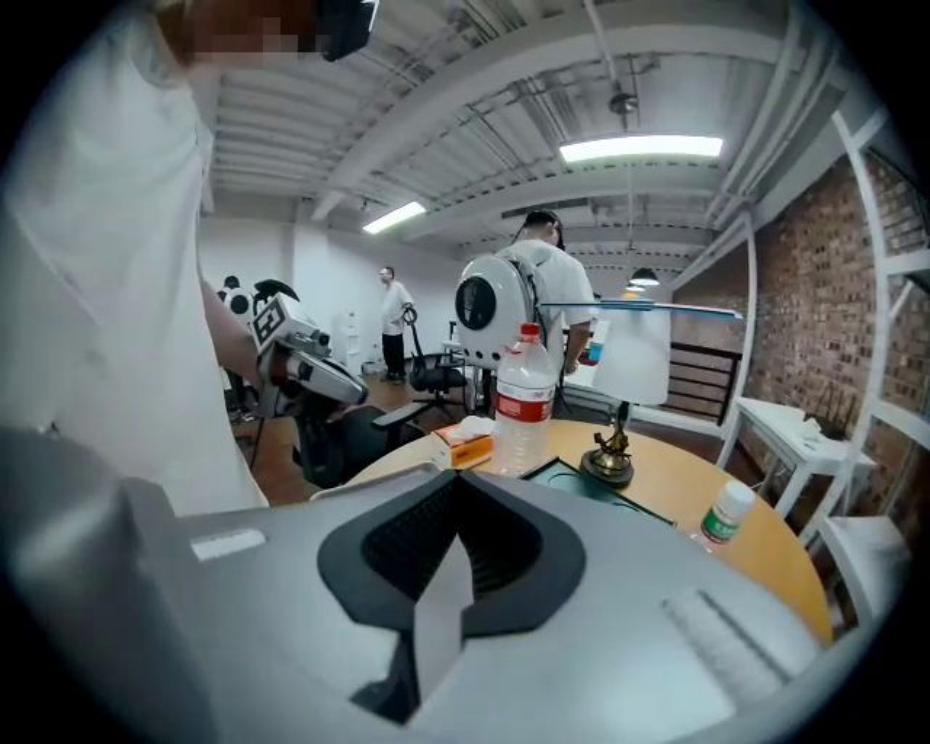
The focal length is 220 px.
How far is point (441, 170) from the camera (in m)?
2.121
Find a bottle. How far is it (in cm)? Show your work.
Location: (523, 385)
Edge pixels: (498, 397), (553, 402)
Size in the image = sqrt((553 - 498)^2 + (402 - 397)^2) = 55 px
Actual size: about 9.0 cm
Distance = focal length * actual size / size in the image = 220 * 9.0 / 55 = 36.0 cm
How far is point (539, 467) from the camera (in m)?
0.362
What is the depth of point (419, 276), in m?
4.197
